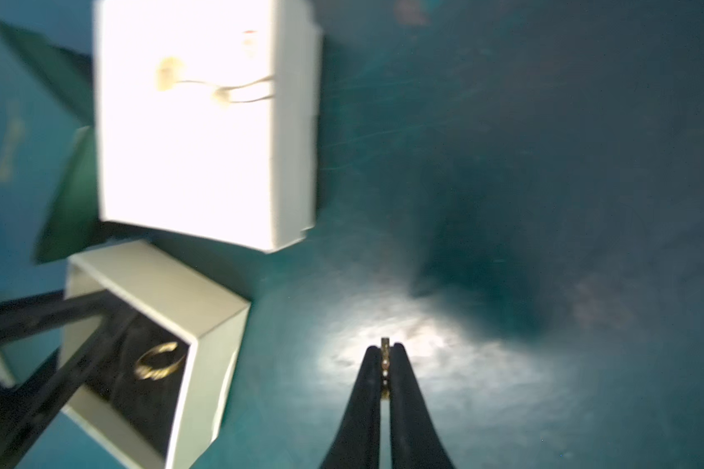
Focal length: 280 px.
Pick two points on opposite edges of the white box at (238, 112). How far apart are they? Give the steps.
Real size ≈ 9.4 cm
Edge pixels: (96, 112), (317, 112)
Size in the image = 317 - 96 = 221 px
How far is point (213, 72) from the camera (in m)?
0.101
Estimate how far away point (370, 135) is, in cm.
12.3
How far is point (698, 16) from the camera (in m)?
0.089
